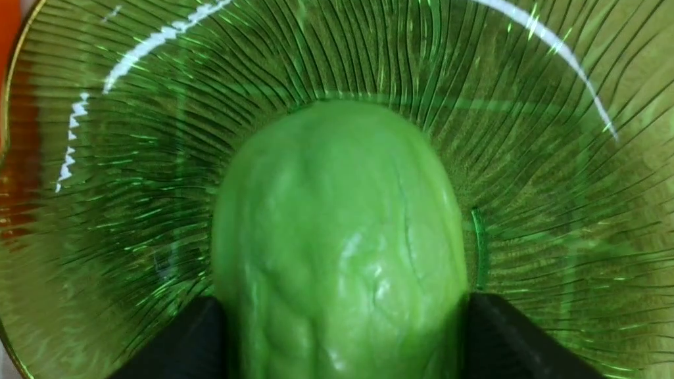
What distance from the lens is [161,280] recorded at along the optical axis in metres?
0.226

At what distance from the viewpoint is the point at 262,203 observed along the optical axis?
99 millimetres

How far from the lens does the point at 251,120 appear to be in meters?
0.210

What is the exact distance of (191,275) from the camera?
226mm

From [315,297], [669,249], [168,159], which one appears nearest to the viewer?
[315,297]

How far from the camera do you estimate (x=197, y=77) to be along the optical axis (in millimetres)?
205

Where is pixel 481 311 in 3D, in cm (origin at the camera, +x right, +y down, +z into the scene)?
(2.5, 2.1, 10.6)

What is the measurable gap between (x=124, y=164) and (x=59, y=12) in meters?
0.056

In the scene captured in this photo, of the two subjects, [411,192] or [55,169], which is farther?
[55,169]

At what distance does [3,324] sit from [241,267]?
0.152m

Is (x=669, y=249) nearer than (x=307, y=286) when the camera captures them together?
No

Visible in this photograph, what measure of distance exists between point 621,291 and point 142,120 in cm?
16.3

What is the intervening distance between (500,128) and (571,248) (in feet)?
0.136

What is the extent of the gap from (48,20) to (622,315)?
0.192 m

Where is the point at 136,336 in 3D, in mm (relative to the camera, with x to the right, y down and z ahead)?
(-75, 55, 224)

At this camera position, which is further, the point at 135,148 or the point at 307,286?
the point at 135,148

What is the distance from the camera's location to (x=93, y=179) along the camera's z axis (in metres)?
0.214

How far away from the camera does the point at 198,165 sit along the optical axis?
0.219 m

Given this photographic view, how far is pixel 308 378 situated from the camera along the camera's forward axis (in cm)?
9.1

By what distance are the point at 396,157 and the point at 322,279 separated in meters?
0.027

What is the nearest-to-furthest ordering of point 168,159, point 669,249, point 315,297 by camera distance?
point 315,297
point 669,249
point 168,159

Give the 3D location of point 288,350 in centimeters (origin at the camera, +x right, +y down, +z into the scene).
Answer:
(-0.7, 2.5, 9.2)

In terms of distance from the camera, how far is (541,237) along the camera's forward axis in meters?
0.183
